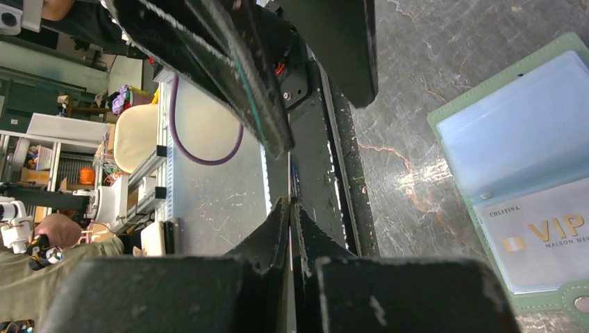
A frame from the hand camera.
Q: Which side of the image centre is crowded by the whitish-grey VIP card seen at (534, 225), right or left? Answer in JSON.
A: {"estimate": "right"}
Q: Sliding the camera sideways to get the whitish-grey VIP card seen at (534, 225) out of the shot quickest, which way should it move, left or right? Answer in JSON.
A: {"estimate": "left"}
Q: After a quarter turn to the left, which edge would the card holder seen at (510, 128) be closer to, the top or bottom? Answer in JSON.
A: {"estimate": "top"}
